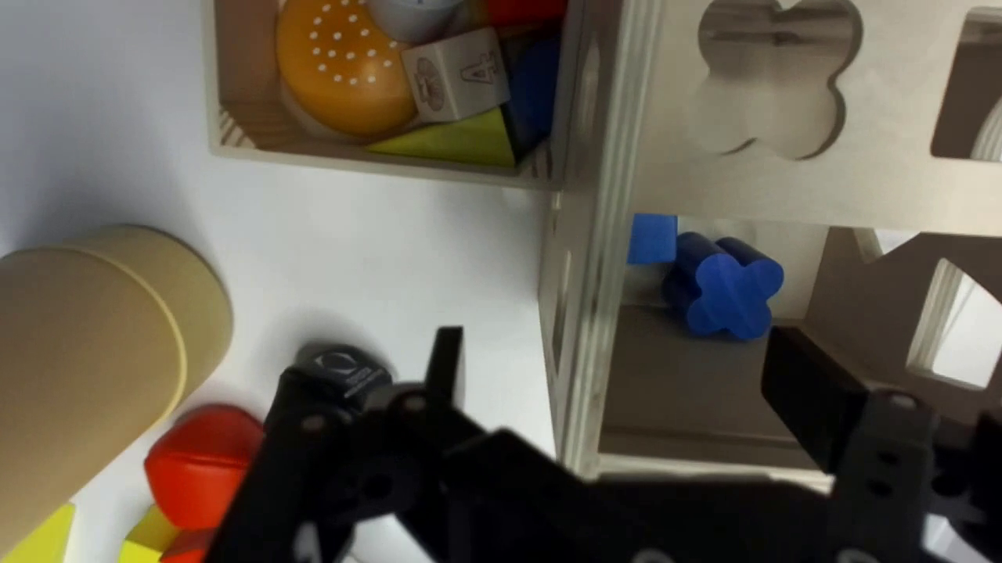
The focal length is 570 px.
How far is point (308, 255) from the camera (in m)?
0.283
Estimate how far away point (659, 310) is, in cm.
28.4
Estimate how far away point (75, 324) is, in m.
0.206
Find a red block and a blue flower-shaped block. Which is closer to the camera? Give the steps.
Red block: pixel (200, 458), depth ≈ 27.5 cm
Blue flower-shaped block: pixel (722, 284), depth ≈ 24.5 cm
Compare the depths: 24.5 < 27.5
Closer: blue flower-shaped block
